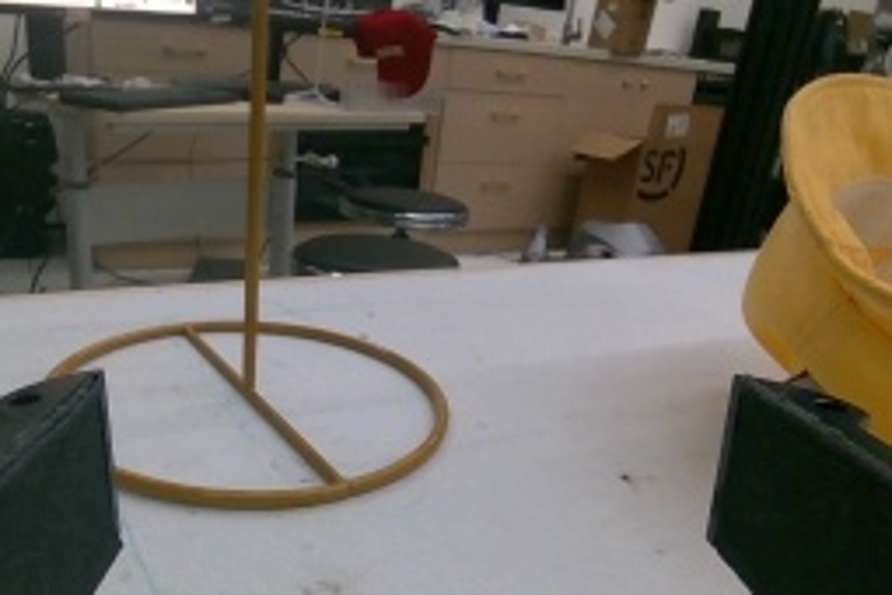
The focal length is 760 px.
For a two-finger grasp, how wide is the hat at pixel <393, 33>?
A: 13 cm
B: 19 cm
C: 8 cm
B
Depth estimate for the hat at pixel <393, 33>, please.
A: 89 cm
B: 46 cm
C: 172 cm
C
